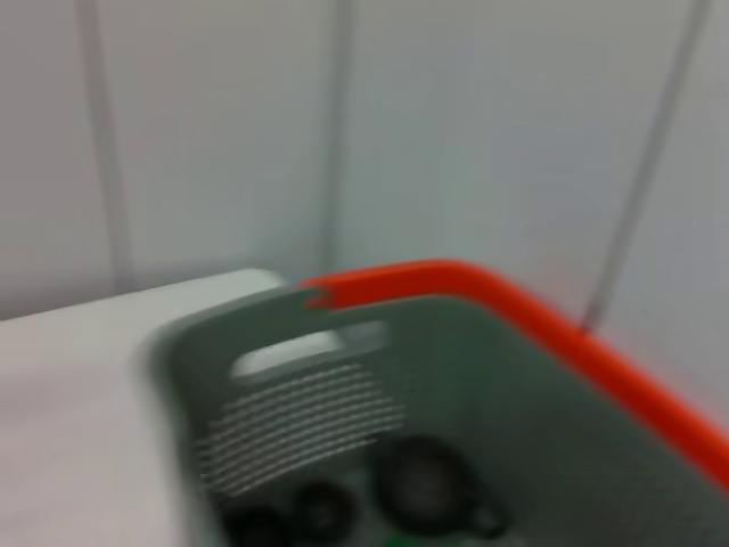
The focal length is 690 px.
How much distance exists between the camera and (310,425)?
1.631 feet

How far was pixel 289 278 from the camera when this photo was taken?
2.706 ft

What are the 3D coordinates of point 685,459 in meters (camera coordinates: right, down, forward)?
(0.175, 0.102, 0.389)

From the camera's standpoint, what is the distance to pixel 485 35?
50.7 cm

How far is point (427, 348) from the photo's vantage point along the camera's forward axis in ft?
1.67

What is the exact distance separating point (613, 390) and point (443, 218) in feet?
0.76

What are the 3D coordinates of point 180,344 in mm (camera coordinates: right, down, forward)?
(-107, 38, 388)

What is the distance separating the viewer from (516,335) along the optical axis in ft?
1.55

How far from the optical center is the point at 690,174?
1.297ft

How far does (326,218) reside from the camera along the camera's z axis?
2.608 ft

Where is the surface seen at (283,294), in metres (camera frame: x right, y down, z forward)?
(-0.055, 0.011, 0.427)

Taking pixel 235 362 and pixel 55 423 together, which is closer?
pixel 235 362

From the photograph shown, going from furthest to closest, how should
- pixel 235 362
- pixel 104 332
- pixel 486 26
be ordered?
pixel 104 332 > pixel 486 26 > pixel 235 362

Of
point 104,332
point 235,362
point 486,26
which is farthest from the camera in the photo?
point 104,332

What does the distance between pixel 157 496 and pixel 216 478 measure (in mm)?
72

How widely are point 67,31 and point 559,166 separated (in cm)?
39.8

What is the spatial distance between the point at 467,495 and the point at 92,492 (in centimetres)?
27.7

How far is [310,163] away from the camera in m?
0.75

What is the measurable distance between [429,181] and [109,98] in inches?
11.31

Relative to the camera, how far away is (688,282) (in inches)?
16.27

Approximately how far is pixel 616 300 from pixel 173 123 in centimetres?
42.4

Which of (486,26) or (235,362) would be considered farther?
(486,26)
